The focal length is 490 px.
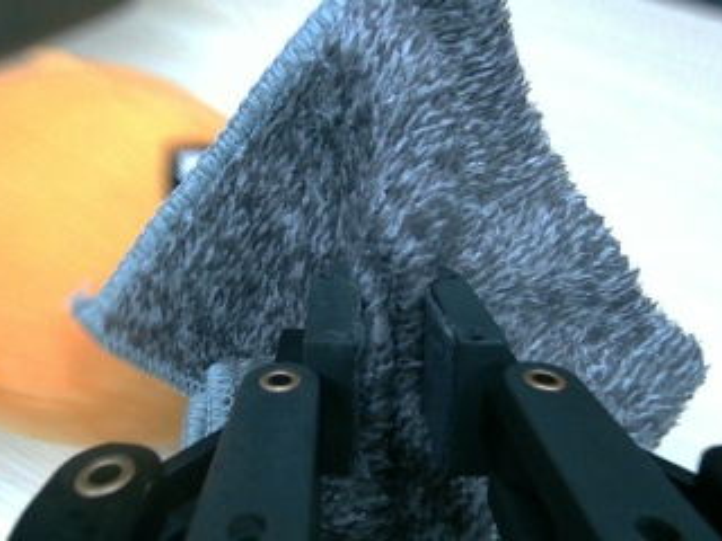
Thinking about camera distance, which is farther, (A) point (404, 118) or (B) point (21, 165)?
(B) point (21, 165)

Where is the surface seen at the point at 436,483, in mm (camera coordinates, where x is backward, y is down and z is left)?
(-94, 41, -14)

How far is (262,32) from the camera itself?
12.52 inches

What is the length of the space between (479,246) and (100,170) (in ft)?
0.393

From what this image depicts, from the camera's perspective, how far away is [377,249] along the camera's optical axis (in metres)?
0.098

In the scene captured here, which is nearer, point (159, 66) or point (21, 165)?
point (21, 165)

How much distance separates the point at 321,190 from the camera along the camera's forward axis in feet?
0.336

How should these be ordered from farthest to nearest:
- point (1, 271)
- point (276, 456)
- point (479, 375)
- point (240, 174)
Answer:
point (1, 271)
point (240, 174)
point (479, 375)
point (276, 456)

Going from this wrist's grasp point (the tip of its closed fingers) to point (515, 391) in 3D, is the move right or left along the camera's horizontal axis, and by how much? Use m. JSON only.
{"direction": "right", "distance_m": 0.017}

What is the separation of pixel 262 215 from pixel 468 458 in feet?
0.199

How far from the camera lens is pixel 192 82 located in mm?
289

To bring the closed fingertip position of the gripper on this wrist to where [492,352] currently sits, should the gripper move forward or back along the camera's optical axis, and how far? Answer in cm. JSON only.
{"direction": "back", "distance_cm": 3.6}

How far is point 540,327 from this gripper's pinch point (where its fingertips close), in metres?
0.048

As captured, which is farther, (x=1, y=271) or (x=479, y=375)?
(x=1, y=271)

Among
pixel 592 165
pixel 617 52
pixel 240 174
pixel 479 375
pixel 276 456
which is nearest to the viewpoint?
pixel 276 456

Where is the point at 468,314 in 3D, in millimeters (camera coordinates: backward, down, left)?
(-85, 8, -18)

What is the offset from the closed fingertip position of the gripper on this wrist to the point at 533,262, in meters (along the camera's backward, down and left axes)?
(-0.017, -0.009, -0.040)

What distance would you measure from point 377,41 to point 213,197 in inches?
1.77

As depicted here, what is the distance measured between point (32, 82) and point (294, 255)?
130 millimetres

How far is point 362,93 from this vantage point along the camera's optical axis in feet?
0.322

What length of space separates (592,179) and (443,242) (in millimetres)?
206

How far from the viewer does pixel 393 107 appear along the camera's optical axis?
99 millimetres

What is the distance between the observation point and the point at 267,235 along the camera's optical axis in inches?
4.03

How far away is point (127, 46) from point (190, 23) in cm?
4.4

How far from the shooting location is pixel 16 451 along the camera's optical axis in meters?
0.177

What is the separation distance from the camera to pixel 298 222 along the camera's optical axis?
0.338 ft

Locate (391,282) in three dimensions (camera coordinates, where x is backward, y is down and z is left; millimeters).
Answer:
(-98, 2, -6)
